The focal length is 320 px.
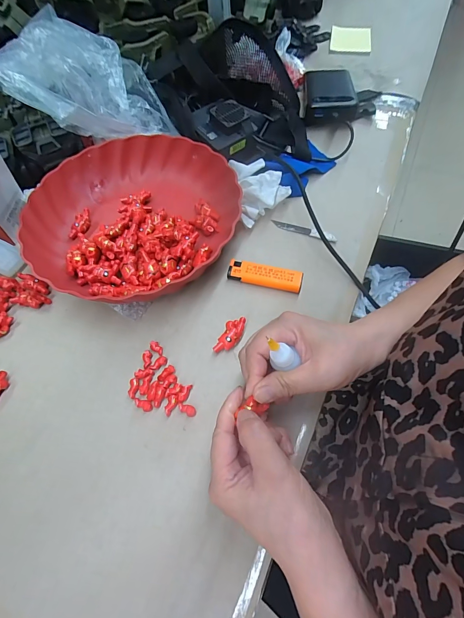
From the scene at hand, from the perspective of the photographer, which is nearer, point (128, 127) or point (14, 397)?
point (14, 397)

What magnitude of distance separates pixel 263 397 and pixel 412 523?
0.370ft

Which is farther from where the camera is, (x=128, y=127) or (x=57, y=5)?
(x=57, y=5)

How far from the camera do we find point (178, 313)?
34.3 centimetres

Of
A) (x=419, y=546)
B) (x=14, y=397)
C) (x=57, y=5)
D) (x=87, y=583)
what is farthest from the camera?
(x=57, y=5)

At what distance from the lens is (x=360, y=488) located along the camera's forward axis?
0.23m

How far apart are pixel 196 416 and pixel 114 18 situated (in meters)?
0.73

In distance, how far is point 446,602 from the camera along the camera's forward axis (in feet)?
0.50

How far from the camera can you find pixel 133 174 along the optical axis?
0.44m

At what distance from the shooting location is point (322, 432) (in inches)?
14.79

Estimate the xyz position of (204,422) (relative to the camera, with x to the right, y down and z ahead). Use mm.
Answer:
(-25, 103, 287)

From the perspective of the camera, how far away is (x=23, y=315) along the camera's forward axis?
1.165ft

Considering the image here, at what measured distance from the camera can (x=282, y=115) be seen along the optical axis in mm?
477

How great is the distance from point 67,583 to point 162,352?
0.620 feet

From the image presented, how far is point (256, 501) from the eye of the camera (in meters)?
0.20

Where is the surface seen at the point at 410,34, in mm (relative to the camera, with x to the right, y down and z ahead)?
(391, -605, 720)

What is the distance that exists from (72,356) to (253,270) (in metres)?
0.21

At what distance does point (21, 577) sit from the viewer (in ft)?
0.77

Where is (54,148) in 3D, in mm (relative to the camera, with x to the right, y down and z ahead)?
(-237, -213, 418)

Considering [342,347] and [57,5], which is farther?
[57,5]

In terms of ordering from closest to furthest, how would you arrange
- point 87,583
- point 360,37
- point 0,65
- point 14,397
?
point 87,583, point 14,397, point 0,65, point 360,37

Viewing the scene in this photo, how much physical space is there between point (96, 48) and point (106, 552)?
1.759 feet

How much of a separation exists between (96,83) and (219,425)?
43.3cm
